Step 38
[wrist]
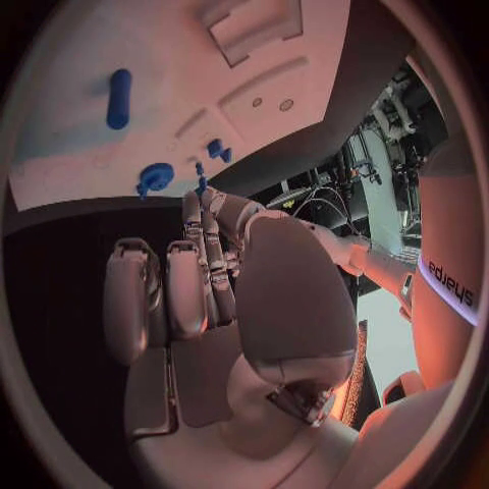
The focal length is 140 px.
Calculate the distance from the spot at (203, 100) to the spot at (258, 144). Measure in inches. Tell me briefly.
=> Best guess: 6.6 inches.
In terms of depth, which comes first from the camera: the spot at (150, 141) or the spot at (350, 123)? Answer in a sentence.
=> The spot at (150, 141) is the nearer one.
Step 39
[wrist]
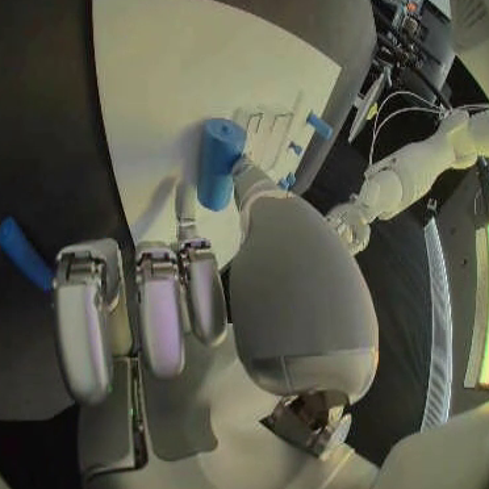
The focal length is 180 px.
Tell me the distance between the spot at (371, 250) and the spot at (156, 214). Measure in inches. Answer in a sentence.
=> It comes to 67.4 inches.
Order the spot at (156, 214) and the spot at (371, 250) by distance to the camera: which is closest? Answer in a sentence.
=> The spot at (156, 214) is in front.
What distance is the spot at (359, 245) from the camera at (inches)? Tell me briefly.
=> 13.9 inches or so.
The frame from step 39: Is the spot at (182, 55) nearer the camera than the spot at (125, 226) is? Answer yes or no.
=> yes
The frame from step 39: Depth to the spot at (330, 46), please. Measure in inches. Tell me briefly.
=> 7.2 inches from the camera.
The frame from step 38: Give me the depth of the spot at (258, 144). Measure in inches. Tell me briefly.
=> Roughly 10.4 inches.
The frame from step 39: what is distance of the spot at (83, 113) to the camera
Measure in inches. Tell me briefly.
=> Maybe 2.2 inches.
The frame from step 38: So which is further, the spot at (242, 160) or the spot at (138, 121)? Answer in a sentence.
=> I think the spot at (242, 160).
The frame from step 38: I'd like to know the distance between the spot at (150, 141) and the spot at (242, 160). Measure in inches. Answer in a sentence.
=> It comes to 8.9 inches.
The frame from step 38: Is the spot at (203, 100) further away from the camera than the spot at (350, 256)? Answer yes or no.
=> no
